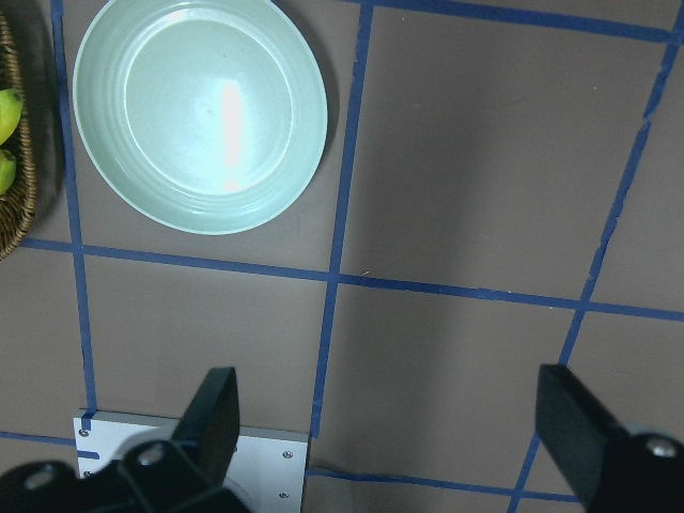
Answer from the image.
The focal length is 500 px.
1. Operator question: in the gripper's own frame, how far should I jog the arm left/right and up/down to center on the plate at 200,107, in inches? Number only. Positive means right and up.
-5.5, 4.1
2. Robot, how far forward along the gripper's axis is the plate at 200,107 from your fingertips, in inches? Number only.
10.6
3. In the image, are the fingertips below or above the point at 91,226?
below
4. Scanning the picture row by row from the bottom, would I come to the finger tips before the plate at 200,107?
yes
